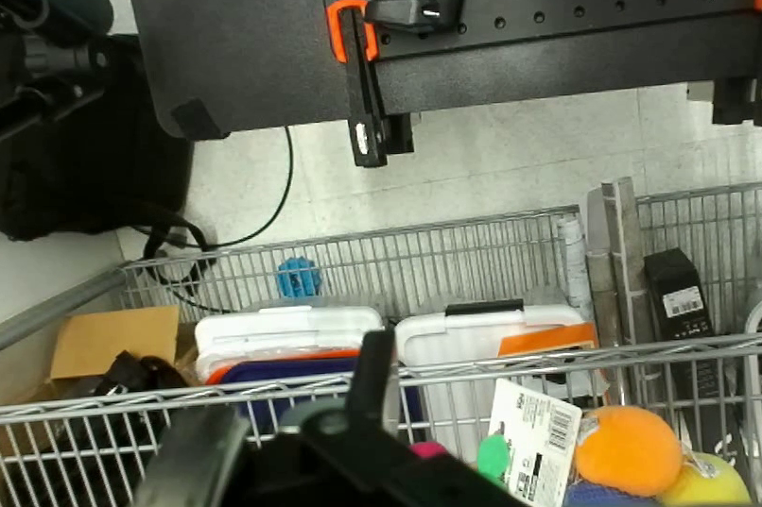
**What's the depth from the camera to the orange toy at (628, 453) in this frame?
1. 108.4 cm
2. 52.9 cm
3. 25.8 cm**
2

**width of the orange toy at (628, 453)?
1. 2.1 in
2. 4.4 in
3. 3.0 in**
3

